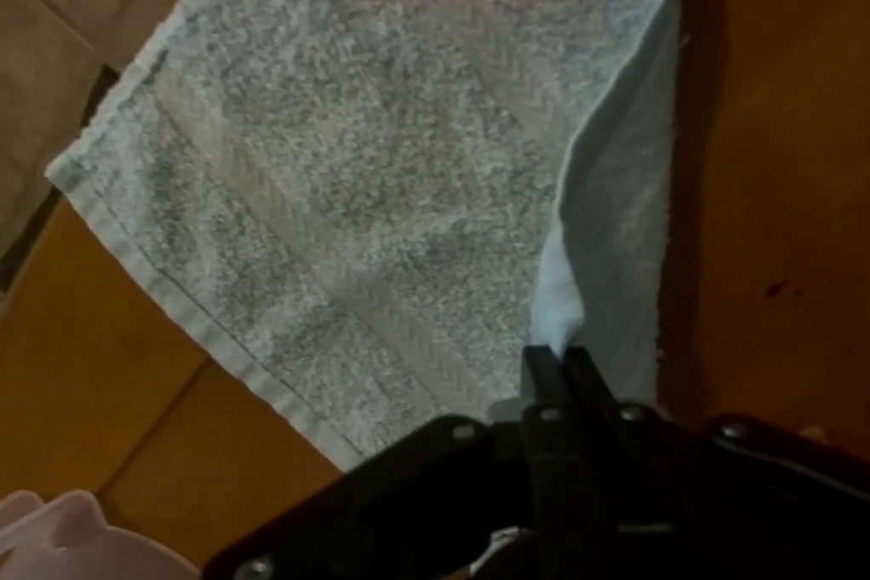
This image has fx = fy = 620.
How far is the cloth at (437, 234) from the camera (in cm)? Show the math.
Real size ≈ 21.3 cm
Edge pixels: (96, 234), (665, 234)
Apparent size = 665 - 96 = 569 px
Depth = focal length * real size / apparent size = 620 * 21.3 / 569 = 23.2 cm
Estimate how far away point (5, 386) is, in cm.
29.2
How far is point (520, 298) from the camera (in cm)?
23.1
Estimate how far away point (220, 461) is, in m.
0.29
